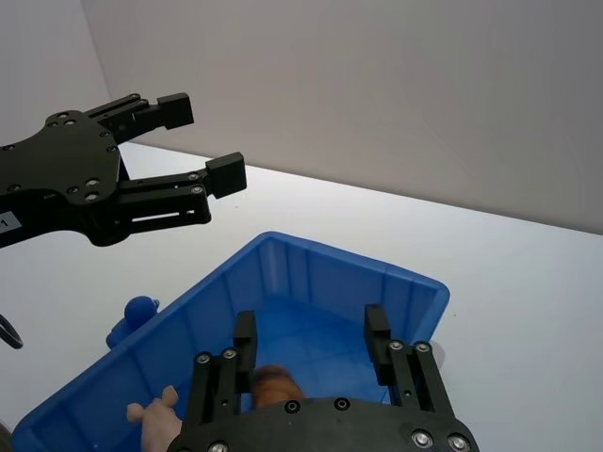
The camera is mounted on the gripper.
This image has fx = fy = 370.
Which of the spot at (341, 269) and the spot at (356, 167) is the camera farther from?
Looks like the spot at (356, 167).
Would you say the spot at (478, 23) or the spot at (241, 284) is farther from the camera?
The spot at (478, 23).
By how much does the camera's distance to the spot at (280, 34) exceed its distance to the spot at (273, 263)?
Around 6.2in deeper.
